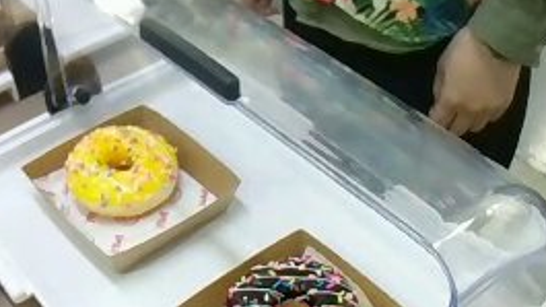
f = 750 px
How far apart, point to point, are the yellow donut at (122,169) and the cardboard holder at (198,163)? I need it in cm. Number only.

6.5

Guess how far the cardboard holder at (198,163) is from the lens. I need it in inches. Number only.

24.8

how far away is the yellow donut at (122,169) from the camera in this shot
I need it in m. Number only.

0.622

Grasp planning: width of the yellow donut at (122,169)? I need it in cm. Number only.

9.3

